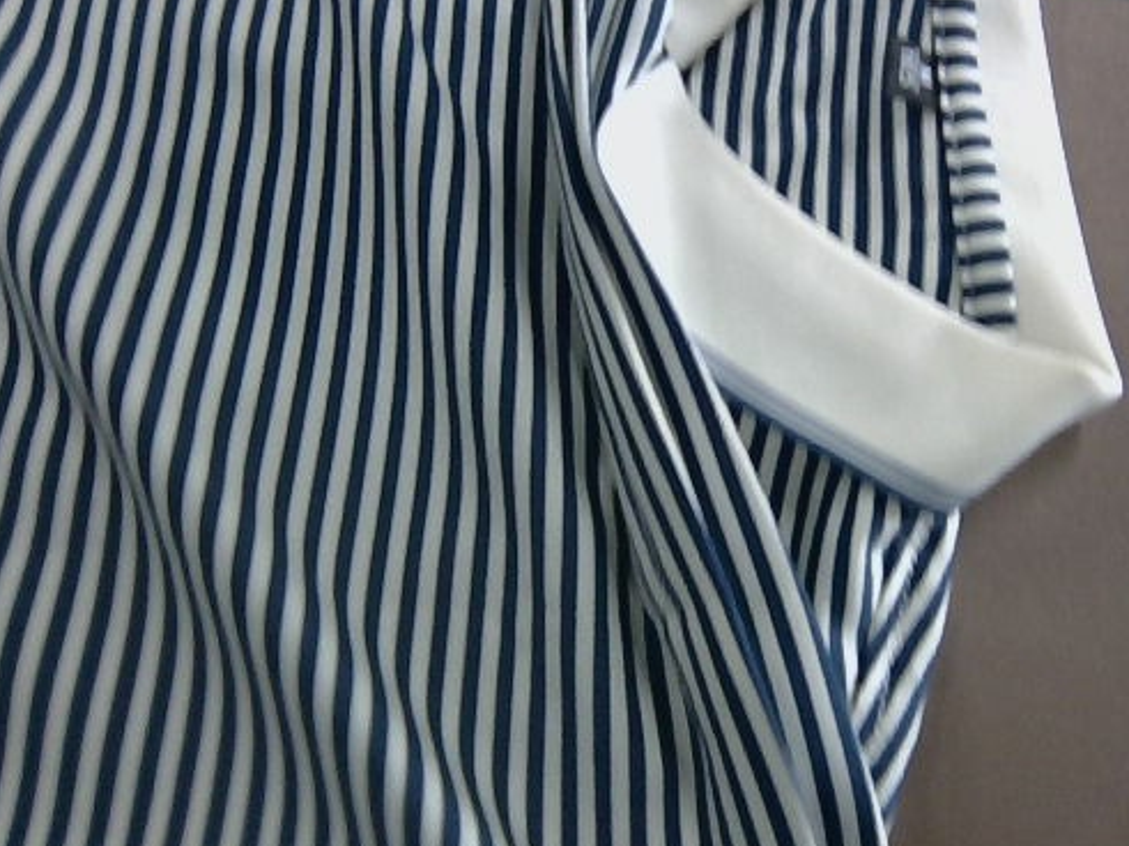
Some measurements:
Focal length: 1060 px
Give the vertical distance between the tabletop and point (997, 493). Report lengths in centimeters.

0.0 centimetres.

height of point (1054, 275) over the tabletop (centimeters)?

1.6 centimetres.

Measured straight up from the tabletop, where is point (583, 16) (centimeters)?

1.5 centimetres.

